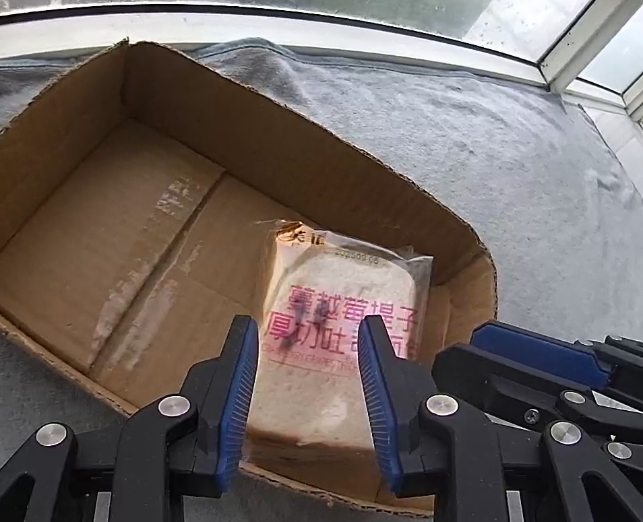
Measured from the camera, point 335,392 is 7.1 inches away.
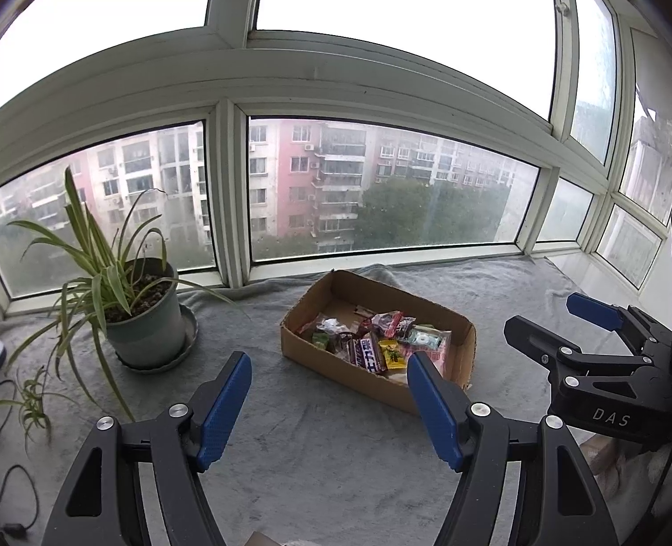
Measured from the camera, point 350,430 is 11.7 inches away.
